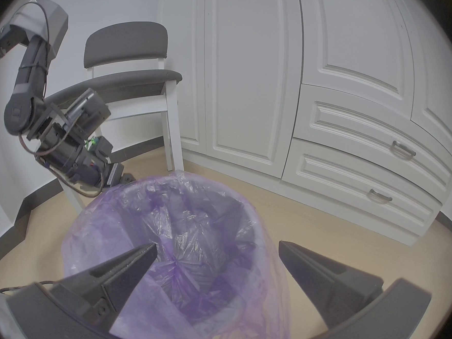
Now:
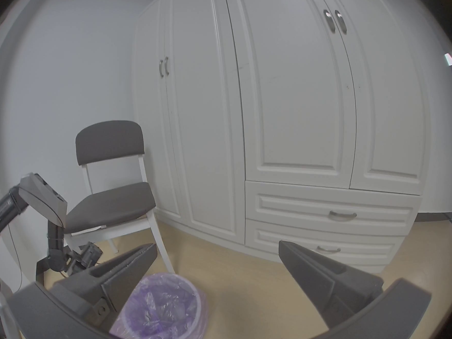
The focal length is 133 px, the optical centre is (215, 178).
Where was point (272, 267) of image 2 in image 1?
[311, 212]
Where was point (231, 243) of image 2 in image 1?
[262, 178]
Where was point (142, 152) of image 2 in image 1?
[164, 55]
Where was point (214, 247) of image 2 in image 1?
[238, 182]
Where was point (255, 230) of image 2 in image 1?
[301, 157]
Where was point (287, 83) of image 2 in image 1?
out of view
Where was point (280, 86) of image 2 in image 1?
out of view
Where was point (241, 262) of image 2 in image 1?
[273, 201]
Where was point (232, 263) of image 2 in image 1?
[262, 202]
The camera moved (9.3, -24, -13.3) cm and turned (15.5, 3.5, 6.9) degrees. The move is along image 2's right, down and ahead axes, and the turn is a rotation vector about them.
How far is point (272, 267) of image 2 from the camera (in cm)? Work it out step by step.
Match in image 1: (311, 212)
Lens distortion: too large to triangulate
Estimated depth ~ 57.0 cm
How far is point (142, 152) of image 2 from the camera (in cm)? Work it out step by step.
Match in image 1: (164, 55)
Lens distortion: too large to triangulate
Estimated depth ~ 68.3 cm
